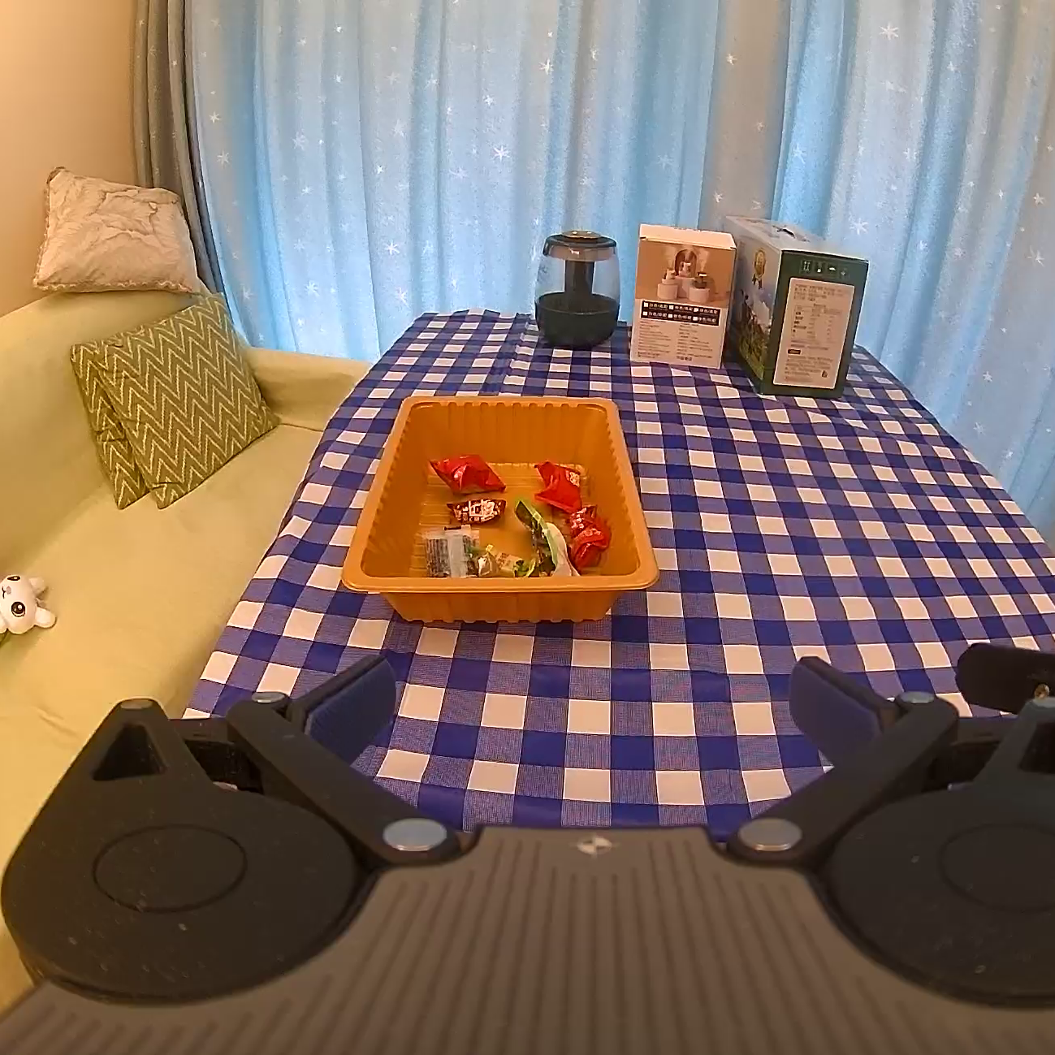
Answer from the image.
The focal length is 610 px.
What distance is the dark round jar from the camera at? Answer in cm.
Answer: 86.9
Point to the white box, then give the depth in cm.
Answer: column 683, row 297, 80.1 cm
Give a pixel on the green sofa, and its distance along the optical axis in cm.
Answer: column 123, row 569, 88.9 cm
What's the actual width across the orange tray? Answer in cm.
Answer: 21.5
